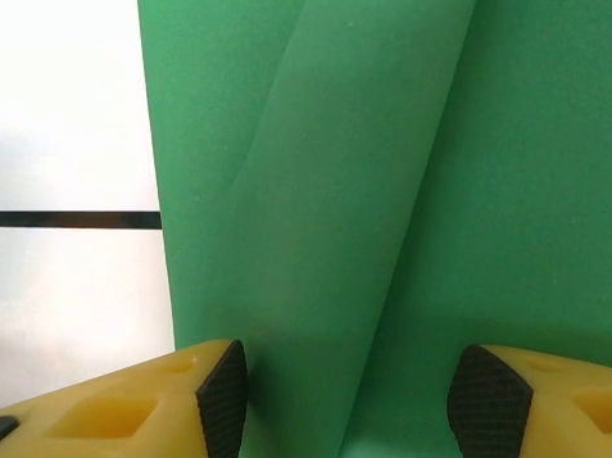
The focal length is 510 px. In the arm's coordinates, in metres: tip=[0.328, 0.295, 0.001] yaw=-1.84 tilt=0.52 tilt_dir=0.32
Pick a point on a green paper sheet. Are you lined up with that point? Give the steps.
Green paper sheet: pixel (304, 57)
Where the gripper would land: (362, 364)
Offset right in the image ≈ -0.006 m
Offset up in the image ≈ 0.055 m
Image right, in the arm's axes = (cos(yaw), sin(yaw)) = (cos(-1.84), sin(-1.84)) = (-0.266, -0.964)
Image up, in the arm's axes = (-sin(yaw), cos(yaw)) = (0.964, -0.266)
Move = offset right · image right + offset up · image up = -0.006 · (-0.266, -0.964) + 0.055 · (0.964, -0.266) = (0.055, -0.009) m
Goal = tip + move = (0.328, 0.295) + (0.055, -0.009) = (0.383, 0.286) m
Distance to move = √(0.055² + (-0.009)²) = 0.056 m
Lined up (within 0.02 m)? 0.056 ≥ 0.02, so no
